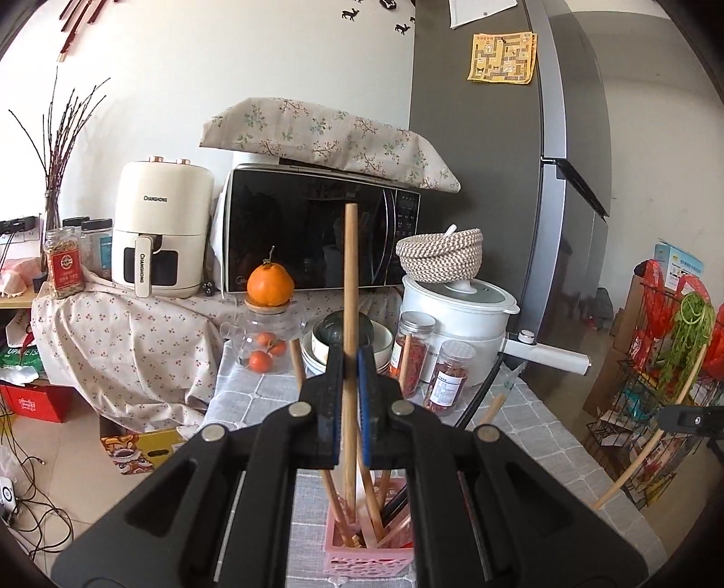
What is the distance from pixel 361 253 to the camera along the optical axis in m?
0.631

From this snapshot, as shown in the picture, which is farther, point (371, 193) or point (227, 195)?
point (371, 193)

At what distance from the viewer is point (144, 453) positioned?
0.413m

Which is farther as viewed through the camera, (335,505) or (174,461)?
(335,505)

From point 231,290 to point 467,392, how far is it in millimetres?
489

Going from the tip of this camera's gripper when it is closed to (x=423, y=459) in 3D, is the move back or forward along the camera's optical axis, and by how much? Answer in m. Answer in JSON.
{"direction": "back", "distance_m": 0.075}

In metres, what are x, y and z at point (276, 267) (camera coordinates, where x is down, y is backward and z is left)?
(-0.028, -0.445, 0.120)

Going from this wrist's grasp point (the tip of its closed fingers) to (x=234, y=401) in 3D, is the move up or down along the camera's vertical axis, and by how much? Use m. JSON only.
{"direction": "down", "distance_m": 0.146}

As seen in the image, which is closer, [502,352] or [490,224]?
[502,352]

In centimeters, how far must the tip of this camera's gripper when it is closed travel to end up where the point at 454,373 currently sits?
31.4

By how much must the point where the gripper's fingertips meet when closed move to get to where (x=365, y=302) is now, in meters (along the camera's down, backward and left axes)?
(0.010, -0.571, -0.040)

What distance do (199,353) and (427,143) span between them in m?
0.693

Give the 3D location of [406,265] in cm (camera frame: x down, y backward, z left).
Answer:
(-3.5, -50.5, -10.3)

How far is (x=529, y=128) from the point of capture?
50.9cm

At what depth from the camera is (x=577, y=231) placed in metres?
0.557

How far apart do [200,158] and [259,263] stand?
0.429m

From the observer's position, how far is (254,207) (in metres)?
0.481

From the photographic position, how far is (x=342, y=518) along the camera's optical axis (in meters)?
0.145

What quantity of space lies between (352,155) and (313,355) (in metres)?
0.399

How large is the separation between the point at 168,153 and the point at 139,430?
0.726 meters

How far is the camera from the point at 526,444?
0.319m

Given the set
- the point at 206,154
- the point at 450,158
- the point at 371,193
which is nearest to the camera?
the point at 371,193

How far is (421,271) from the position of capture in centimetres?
48.2

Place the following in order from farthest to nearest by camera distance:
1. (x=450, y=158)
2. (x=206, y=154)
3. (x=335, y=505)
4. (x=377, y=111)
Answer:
1. (x=377, y=111)
2. (x=450, y=158)
3. (x=206, y=154)
4. (x=335, y=505)

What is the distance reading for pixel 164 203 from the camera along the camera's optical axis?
440 millimetres

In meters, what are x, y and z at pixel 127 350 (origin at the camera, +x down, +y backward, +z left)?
(0.131, -0.412, 0.441)

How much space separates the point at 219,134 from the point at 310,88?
547 millimetres
